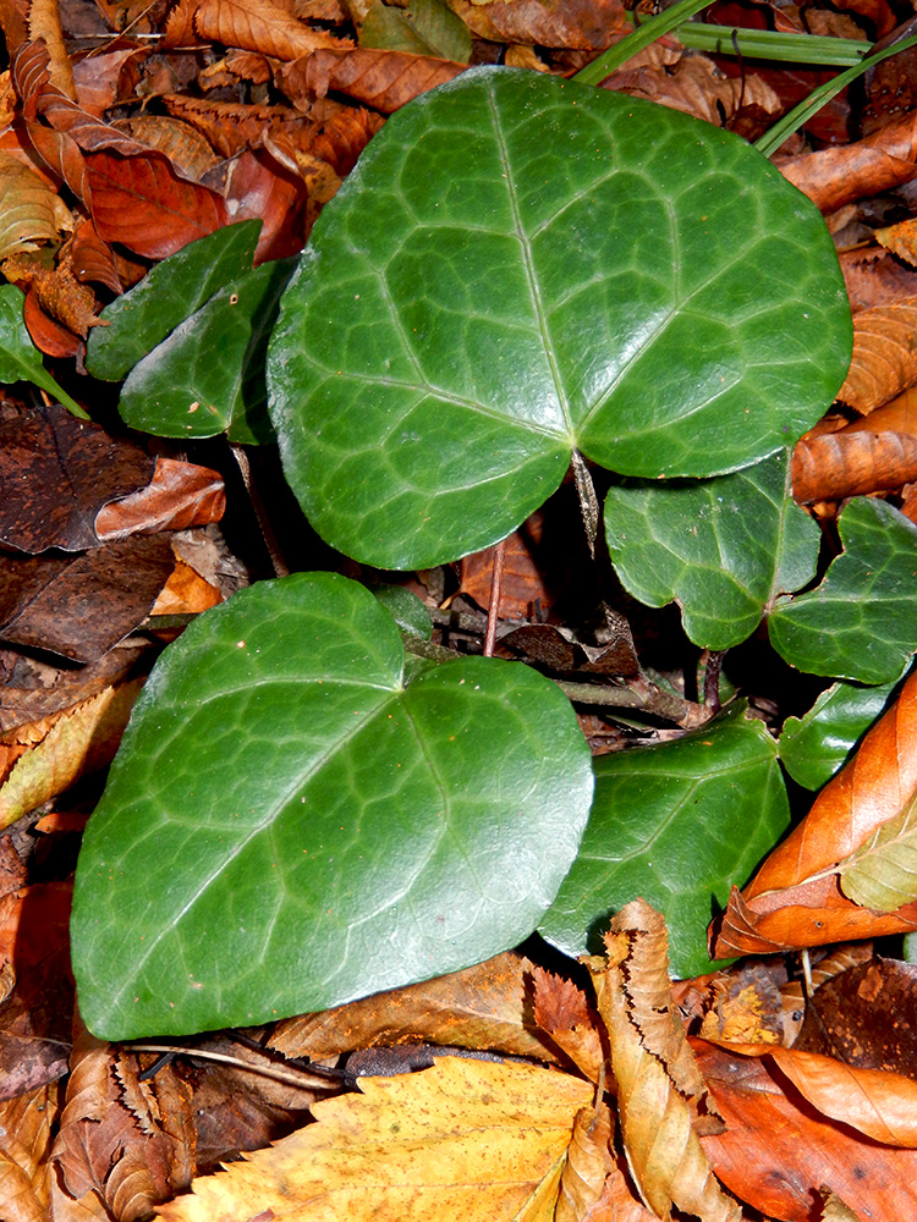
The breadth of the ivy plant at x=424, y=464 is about 13.5 cm.
